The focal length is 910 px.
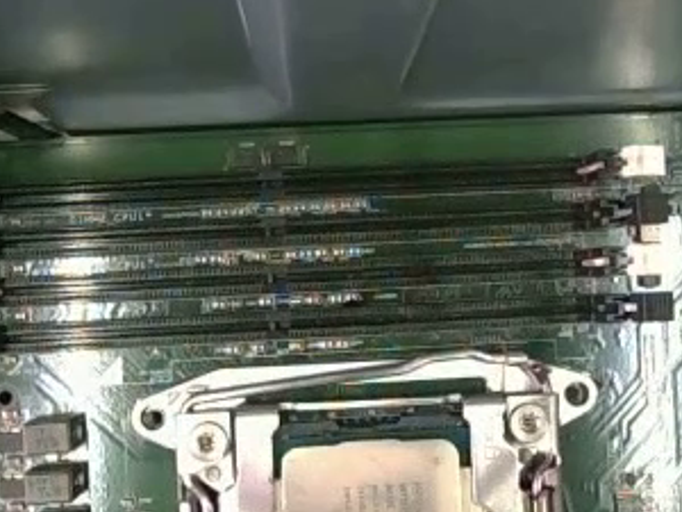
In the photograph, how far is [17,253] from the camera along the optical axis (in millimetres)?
196

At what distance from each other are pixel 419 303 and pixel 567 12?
0.264ft

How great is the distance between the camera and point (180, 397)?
0.649 ft

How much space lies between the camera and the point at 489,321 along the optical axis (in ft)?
0.657

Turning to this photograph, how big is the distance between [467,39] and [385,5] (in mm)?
25

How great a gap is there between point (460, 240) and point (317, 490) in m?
0.063

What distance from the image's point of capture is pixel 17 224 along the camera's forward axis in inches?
7.74

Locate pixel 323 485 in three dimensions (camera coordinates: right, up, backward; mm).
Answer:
(-4, -49, -191)

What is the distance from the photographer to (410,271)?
0.657 ft

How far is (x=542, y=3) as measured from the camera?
132mm

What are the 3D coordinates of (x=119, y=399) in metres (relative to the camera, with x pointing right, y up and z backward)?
(-0.049, -0.031, -0.198)

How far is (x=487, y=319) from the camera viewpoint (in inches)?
7.89

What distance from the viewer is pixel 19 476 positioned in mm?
197

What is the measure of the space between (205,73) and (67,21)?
0.117ft

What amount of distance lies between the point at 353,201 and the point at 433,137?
2.3cm

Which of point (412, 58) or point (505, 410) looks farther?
point (505, 410)

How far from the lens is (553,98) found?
19.6cm

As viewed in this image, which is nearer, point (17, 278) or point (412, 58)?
point (412, 58)

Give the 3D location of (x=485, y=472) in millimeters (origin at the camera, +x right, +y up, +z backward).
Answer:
(31, -47, -193)

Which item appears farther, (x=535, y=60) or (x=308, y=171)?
(x=308, y=171)
